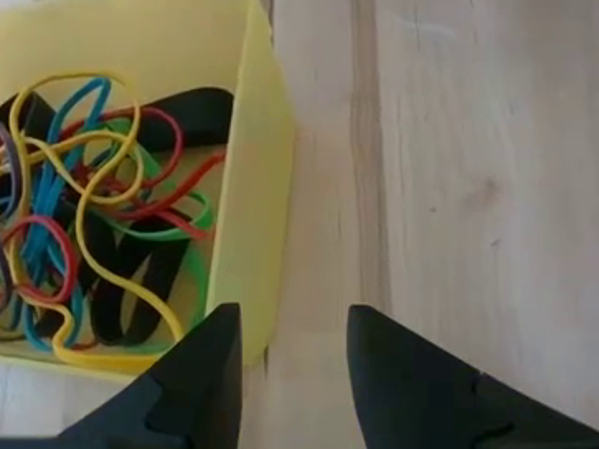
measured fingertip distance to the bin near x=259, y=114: 7.9 cm.
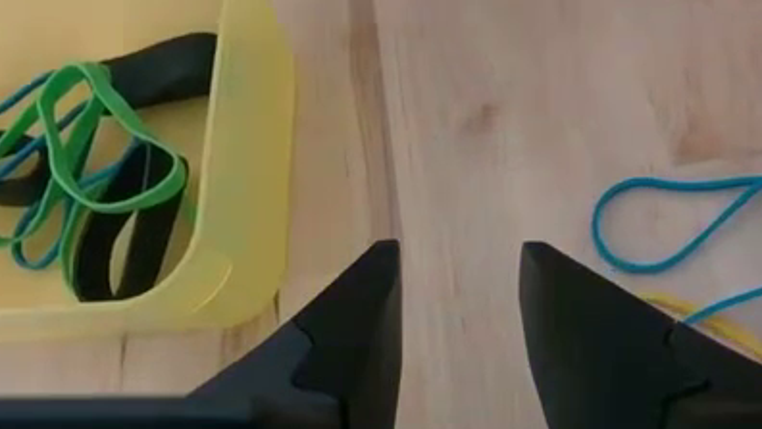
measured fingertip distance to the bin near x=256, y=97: 10.5 cm.
